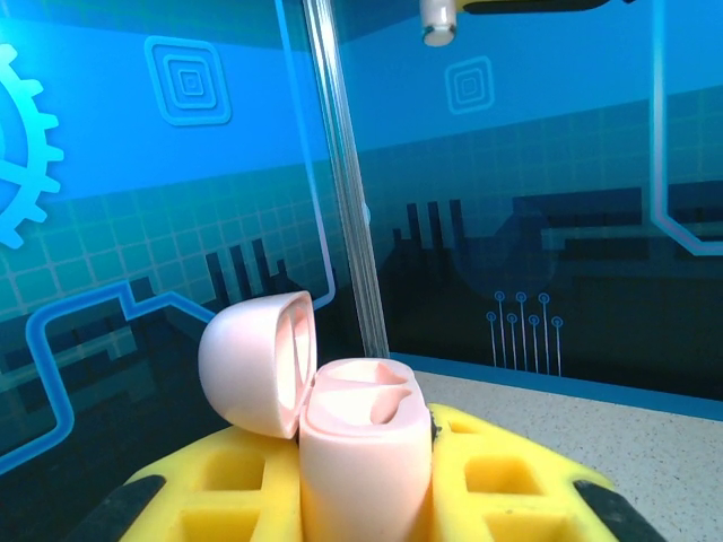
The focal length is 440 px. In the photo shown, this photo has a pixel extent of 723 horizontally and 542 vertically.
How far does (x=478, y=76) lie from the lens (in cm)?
66.5

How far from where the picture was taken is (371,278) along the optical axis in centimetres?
88.6

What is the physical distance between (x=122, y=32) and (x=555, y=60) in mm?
567

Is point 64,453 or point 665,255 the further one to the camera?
point 665,255

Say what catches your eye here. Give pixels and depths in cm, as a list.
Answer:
- pink charging case (362, 451): 6.2 cm

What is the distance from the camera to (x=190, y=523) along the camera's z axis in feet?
0.191

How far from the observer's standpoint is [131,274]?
1.819ft

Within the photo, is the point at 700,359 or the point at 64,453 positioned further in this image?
the point at 700,359

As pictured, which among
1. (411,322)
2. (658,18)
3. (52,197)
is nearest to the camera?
(52,197)

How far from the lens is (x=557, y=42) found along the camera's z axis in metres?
0.591

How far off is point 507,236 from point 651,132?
23.8 cm

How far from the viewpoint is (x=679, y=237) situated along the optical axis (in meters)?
0.572

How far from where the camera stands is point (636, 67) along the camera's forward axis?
54.8 cm

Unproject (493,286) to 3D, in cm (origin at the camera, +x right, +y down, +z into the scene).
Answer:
(22.5, 2.7, 75.1)

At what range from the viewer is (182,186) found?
0.609 meters

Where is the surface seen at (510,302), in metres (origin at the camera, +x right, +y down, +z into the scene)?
(0.251, 0.053, 0.741)

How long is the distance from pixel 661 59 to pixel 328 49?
20.24 inches
